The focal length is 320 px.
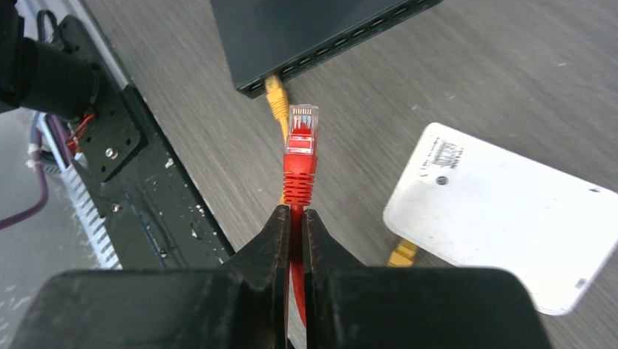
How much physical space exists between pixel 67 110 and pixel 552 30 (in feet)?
1.29

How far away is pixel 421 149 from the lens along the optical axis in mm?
187

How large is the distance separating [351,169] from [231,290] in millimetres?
200

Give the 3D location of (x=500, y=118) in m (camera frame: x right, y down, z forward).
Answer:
(0.119, -0.035, 0.200)

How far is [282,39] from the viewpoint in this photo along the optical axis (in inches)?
9.17

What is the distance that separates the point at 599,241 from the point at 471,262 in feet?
0.19

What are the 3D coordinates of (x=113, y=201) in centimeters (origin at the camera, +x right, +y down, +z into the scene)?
(-18.9, 2.7, 30.5)

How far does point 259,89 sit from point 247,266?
197 millimetres

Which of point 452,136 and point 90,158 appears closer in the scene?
point 452,136

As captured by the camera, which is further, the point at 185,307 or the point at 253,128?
the point at 253,128

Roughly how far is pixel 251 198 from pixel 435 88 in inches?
6.16

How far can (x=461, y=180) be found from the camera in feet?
0.58

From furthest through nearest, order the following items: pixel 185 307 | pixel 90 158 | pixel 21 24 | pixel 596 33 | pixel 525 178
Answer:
pixel 90 158 > pixel 21 24 > pixel 596 33 > pixel 525 178 > pixel 185 307

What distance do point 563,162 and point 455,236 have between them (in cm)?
7.8

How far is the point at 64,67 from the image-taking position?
0.938 ft

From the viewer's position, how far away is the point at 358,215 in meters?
0.22

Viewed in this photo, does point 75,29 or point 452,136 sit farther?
point 75,29

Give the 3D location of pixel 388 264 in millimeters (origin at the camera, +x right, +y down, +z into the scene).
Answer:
(50, 57, 204)

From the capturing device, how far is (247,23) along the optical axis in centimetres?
24.5

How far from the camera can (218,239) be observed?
26.2 cm

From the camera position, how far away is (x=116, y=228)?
0.984ft

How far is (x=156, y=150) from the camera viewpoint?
29.6cm

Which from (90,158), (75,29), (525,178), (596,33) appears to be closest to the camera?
(525,178)
